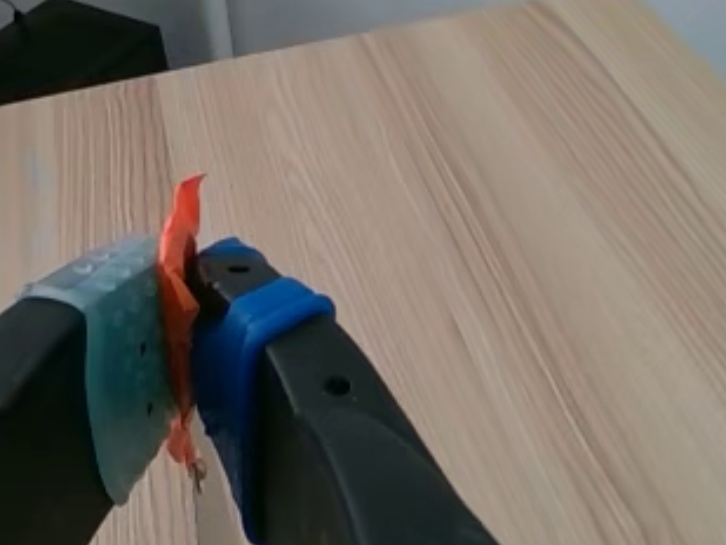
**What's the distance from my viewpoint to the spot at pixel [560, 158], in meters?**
About 0.632 meters

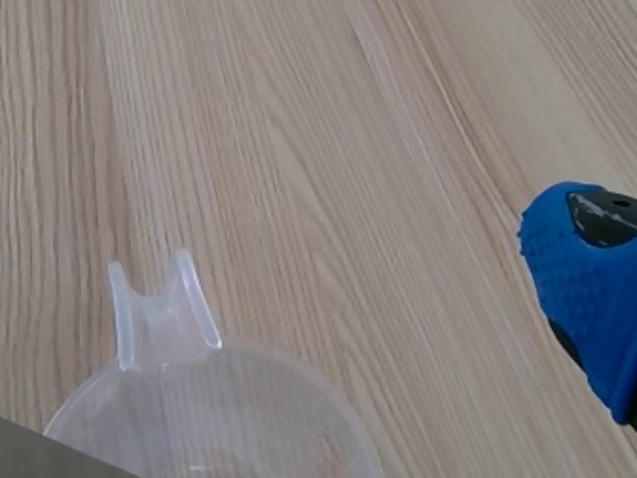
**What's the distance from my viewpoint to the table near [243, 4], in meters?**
About 0.426 meters

